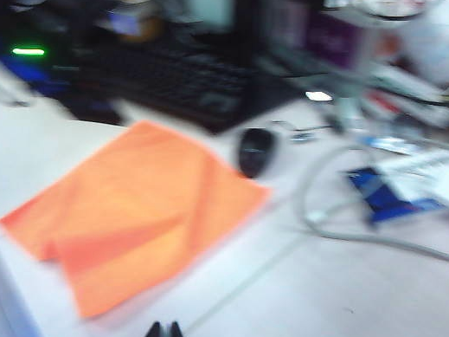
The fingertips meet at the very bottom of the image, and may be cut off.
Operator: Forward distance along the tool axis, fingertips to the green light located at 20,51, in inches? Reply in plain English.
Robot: The remaining forward travel before the fingers are even with the green light located at 20,51 is 11.1 in.
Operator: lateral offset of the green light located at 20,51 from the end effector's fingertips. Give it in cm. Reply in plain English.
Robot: The side offset from the fingertips to the green light located at 20,51 works out to 15.4 cm to the left.
